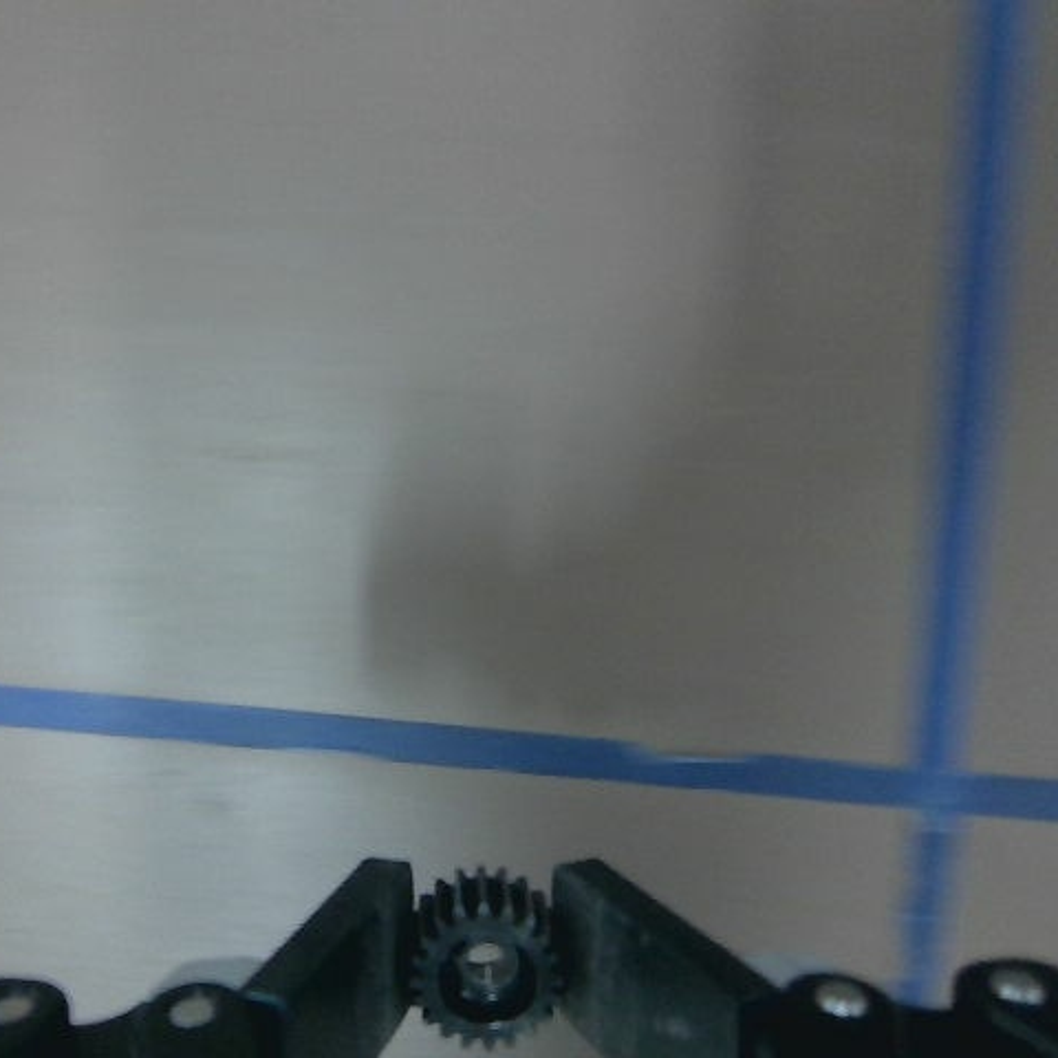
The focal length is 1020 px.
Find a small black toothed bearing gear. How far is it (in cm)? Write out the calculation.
Pixel: (483, 968)
Endpoints: (414, 969), (548, 946)
Size in the image = sqrt((548 - 414)^2 + (969 - 946)^2) = 136 px
Real size ≈ 1.9 cm
Distance = focal length * real size / size in the image = 1020 * 1.9 / 136 = 14.2 cm
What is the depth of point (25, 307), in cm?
21.1
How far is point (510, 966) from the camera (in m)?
0.15
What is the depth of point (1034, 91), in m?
0.19
